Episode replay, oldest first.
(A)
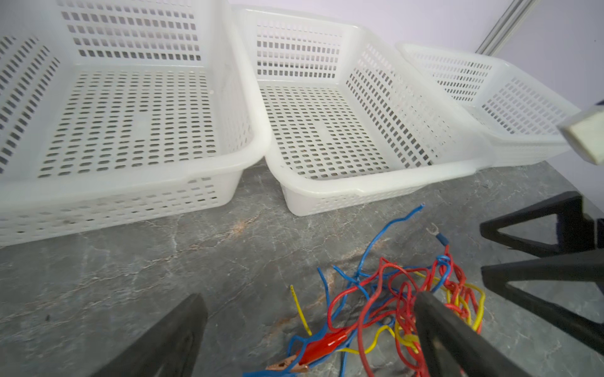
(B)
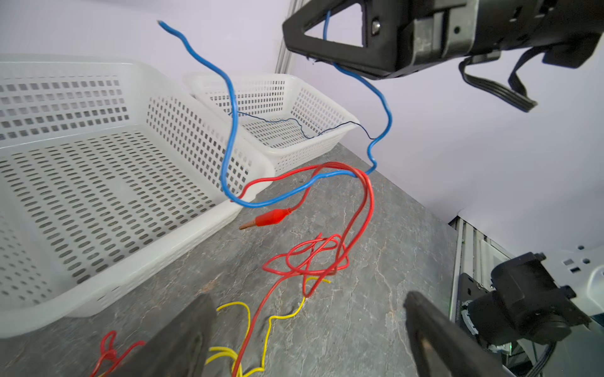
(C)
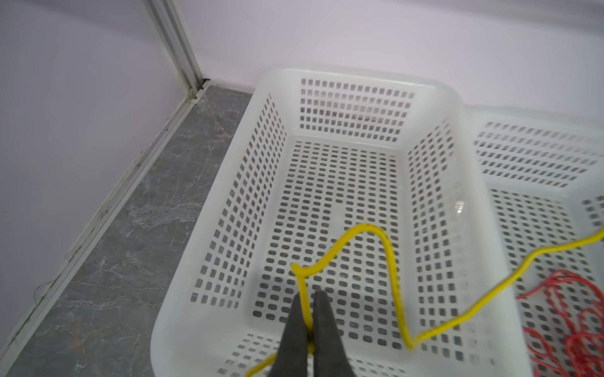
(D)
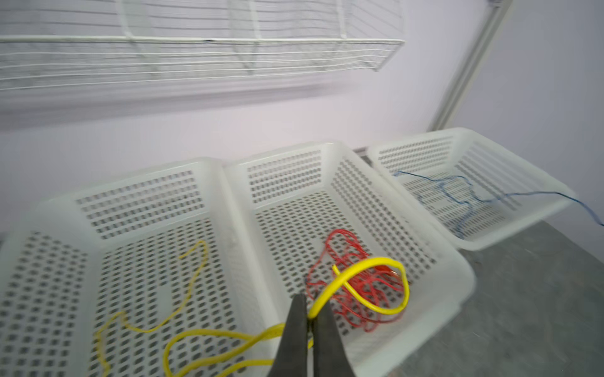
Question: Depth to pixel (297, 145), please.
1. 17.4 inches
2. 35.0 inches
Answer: 1. 17.4 inches

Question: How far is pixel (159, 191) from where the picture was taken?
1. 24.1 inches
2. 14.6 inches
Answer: 2. 14.6 inches

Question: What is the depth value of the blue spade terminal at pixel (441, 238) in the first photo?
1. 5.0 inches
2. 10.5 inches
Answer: 2. 10.5 inches

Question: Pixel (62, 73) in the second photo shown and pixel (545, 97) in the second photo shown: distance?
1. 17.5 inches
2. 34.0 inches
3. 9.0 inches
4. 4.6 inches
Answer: 2. 34.0 inches

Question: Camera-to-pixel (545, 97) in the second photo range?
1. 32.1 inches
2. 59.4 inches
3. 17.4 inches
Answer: 3. 17.4 inches

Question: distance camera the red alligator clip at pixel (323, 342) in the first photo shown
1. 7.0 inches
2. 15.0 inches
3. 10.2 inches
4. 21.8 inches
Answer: 1. 7.0 inches

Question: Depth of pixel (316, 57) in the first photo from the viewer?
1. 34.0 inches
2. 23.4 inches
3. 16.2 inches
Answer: 3. 16.2 inches

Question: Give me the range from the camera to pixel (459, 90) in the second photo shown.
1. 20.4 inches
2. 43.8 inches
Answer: 1. 20.4 inches

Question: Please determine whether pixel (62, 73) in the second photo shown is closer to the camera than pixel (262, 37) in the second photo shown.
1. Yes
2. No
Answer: 1. Yes

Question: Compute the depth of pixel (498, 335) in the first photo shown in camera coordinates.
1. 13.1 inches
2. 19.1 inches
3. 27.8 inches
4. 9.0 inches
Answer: 4. 9.0 inches

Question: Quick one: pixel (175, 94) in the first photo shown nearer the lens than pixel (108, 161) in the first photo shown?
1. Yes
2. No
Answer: 2. No

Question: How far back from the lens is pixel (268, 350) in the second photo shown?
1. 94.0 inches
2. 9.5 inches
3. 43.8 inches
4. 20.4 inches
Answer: 2. 9.5 inches

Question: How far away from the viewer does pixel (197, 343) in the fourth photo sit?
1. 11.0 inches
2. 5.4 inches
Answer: 1. 11.0 inches

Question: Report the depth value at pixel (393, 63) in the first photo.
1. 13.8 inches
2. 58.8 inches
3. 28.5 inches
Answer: 1. 13.8 inches

